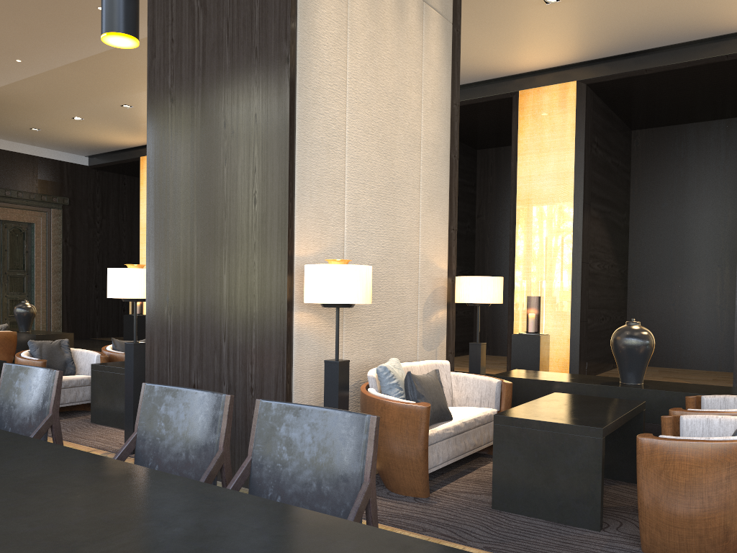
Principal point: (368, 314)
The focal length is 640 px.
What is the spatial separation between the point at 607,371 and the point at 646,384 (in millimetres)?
5645

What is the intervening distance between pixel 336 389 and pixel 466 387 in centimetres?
158

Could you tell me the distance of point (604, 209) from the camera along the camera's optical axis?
32.1 feet

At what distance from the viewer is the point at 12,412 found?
2.82 metres

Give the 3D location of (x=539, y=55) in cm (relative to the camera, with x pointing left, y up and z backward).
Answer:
(-227, 345, -848)

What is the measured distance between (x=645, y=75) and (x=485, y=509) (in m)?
7.17

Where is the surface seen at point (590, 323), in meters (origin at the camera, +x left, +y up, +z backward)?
(-3.26, -0.14, -9.35)

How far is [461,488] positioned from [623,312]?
827 centimetres

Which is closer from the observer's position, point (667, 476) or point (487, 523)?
point (667, 476)

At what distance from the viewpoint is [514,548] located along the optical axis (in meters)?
2.94

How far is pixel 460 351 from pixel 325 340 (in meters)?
8.80

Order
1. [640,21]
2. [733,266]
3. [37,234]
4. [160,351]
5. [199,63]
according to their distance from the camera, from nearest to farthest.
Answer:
1. [199,63]
2. [160,351]
3. [640,21]
4. [733,266]
5. [37,234]

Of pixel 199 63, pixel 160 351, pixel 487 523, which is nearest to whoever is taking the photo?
pixel 487 523

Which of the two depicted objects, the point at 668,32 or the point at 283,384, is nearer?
the point at 283,384

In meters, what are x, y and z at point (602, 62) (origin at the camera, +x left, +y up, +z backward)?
(-3.17, 3.41, -8.64)

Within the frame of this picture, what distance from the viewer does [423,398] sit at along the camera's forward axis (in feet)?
12.7

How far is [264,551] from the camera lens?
44.4 inches

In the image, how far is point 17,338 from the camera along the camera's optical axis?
9425 millimetres

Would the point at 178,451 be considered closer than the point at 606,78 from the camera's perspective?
Yes

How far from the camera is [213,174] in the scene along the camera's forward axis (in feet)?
12.8

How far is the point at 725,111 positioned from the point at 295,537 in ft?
36.4

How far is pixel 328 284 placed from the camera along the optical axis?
3.35m

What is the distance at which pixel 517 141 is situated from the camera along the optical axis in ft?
30.6
